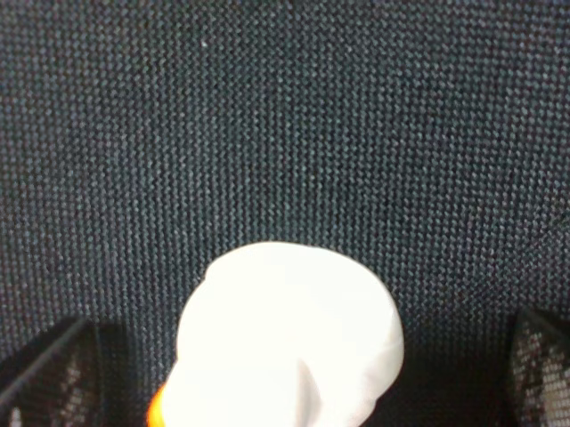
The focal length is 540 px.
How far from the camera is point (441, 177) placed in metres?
0.123

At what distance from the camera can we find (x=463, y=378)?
0.435 ft

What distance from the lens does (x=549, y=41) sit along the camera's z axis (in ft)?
0.381

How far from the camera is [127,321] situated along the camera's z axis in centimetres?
13.2

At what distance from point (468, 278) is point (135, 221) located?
79 mm

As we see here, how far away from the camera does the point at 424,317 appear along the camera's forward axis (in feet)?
0.426

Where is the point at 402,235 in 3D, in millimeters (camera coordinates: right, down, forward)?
(27, 5, 126)

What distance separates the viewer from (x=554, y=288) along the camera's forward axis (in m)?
0.127

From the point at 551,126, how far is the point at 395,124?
3.4 cm

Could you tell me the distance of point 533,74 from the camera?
118mm

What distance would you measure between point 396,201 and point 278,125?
0.032 m

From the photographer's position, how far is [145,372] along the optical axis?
0.135m

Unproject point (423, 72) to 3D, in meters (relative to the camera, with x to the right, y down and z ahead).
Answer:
(0.030, -0.031, 0.118)

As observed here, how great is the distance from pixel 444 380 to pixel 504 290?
26 millimetres

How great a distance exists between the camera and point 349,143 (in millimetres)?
122

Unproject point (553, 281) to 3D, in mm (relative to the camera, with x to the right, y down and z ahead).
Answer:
(62, 16, 127)

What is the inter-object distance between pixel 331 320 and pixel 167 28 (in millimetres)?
71

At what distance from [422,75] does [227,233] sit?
56 millimetres
